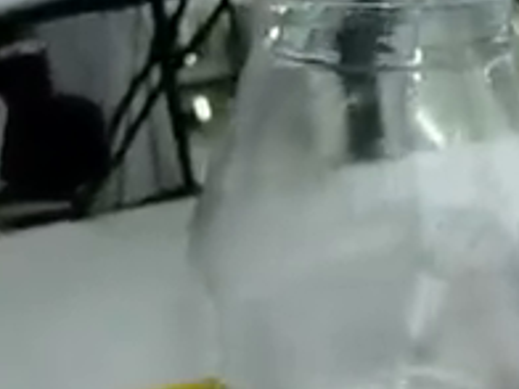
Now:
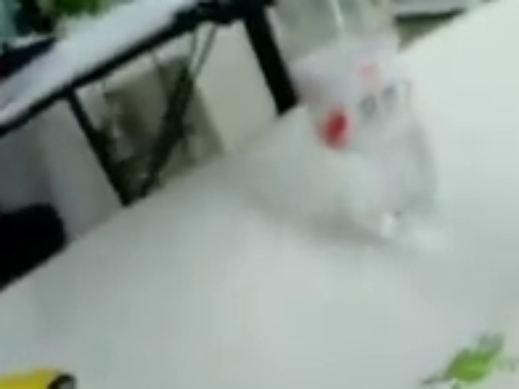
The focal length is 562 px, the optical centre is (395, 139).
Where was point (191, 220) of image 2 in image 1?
[95, 317]
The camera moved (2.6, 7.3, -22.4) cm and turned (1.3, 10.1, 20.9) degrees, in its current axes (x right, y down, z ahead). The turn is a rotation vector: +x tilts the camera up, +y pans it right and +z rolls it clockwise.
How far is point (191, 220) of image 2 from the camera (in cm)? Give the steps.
In image 1: (95, 317)
Lens distortion: too large to triangulate
Estimated depth: about 42.0 cm
